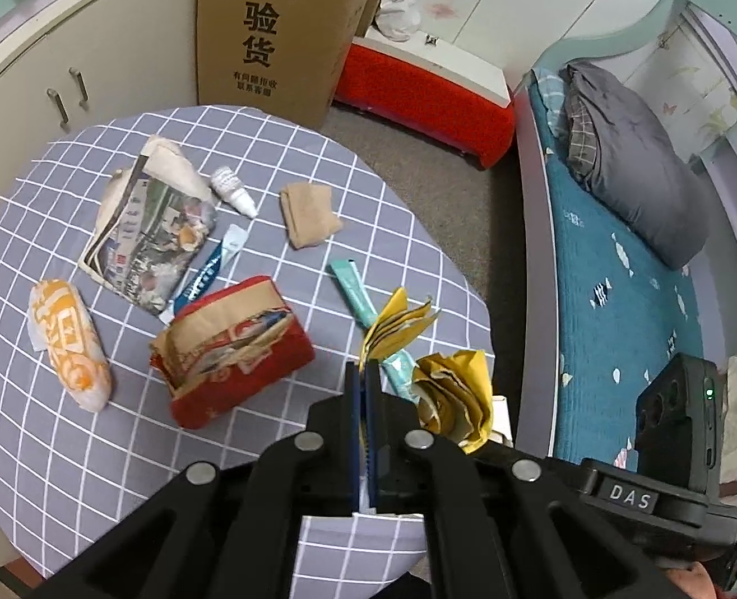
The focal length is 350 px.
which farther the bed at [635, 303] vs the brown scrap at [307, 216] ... The bed.
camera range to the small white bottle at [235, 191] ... 11.4 in.
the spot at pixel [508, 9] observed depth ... 38.8 in.
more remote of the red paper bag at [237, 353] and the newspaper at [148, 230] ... The newspaper.
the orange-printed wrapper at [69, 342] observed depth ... 7.1 in.
